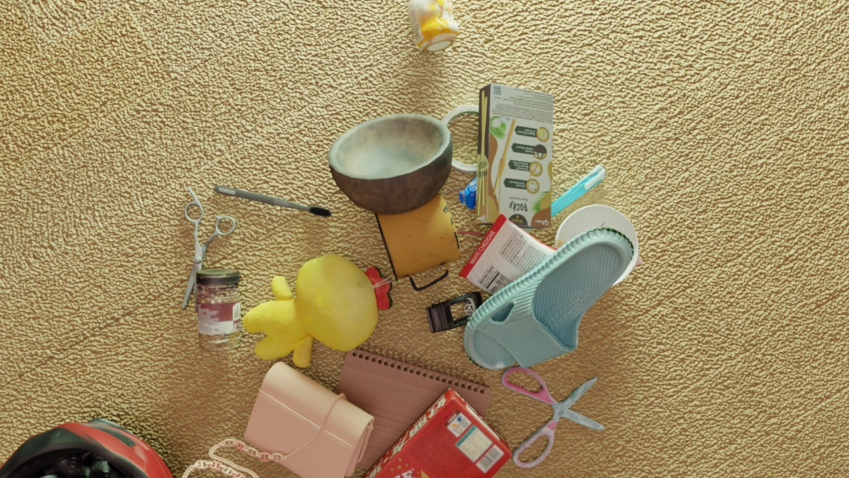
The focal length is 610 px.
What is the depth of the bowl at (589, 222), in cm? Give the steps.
Edges: (567, 216), (640, 264)
Real span across the view ≈ 12.3 cm
Span in pixels = √((640 − 567)² + (264 − 216)²) = 87 px
Distance = focal length × real span / span in pixels = 610 × 12.3 / 87 = 86.2 cm
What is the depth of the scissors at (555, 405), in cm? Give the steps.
Edges: (500, 380), (596, 380)
Real span across the view ≈ 13.7 cm
Span in pixels = 596 − 500 = 96 px
Distance = focal length × real span / span in pixels = 610 × 13.7 / 96 = 87.1 cm
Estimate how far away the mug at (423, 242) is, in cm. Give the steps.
Edges: (412, 210), (436, 283)
Real span across the view ≈ 10.3 cm
Span in pixels = √((436 − 412)² + (283 − 210)²) = 77 px
Distance = focal length × real span / span in pixels = 610 × 10.3 / 77 = 81.6 cm
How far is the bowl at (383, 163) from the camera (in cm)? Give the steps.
Edges: (328, 161), (452, 161)
Real span across the view ≈ 16.2 cm
Span in pixels = 452 − 328 = 124 px
Distance = focal length × real span / span in pixels = 610 × 16.2 / 124 = 79.7 cm
